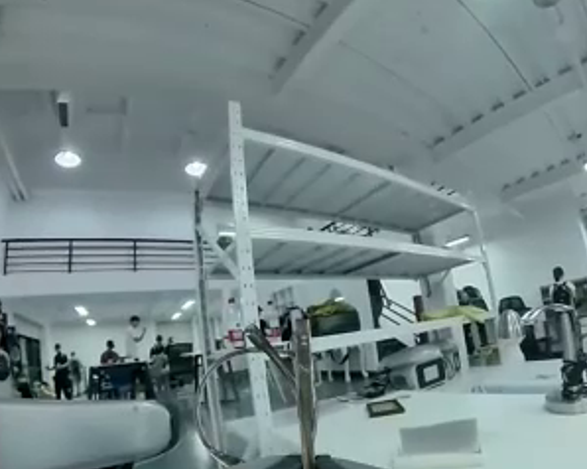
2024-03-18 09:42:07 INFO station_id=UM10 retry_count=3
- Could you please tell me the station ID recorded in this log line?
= UM10
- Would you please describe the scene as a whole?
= This is a large indoor workspace with a high ceiling, seen from a low, tilted viewpoint. A tall metal shelving rack stands in the middle, with a pale work surface and assorted equipment in front of it. Several people are in the background on the left, below a railed upper level.
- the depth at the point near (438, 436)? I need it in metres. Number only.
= 0.45
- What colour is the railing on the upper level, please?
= Black
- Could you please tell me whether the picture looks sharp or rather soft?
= Rather soft and slightly blurry
